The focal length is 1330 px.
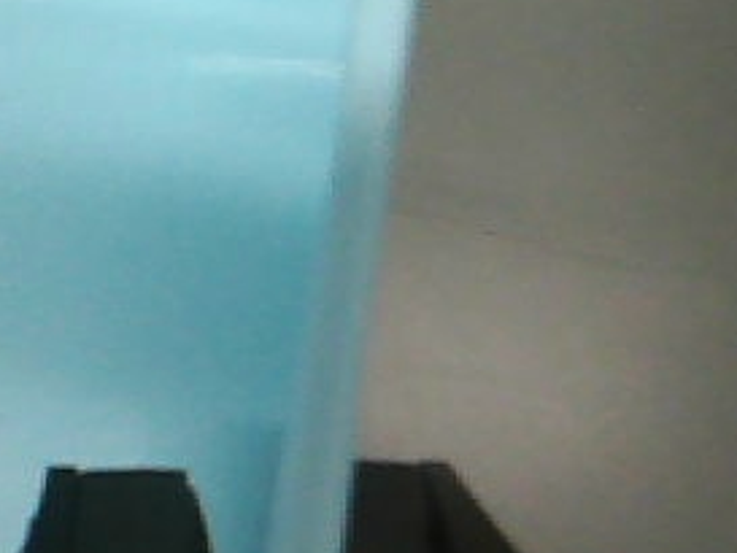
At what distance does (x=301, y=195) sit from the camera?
20.1 cm

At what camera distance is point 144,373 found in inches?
7.70

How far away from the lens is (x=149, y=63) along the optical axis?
199mm

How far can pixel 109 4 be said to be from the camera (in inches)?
7.88

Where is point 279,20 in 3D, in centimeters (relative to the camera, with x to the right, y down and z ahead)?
(-1.3, -3.9, 20.2)

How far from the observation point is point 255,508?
0.627 ft

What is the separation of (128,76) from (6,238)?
0.101ft

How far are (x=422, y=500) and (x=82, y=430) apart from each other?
0.098 metres

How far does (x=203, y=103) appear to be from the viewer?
20.0 cm

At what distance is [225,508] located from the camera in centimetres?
19.1

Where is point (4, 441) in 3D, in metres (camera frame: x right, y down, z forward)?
(-0.052, 0.024, 0.190)

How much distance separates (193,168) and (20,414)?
44 mm

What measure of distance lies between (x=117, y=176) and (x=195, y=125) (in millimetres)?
14

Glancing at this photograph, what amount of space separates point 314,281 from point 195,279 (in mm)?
18

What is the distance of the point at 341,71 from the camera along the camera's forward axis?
0.201m

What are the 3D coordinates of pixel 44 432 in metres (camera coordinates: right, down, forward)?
(-0.047, 0.023, 0.191)

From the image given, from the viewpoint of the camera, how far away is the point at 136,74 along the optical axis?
199 millimetres

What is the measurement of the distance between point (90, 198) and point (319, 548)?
0.375 ft
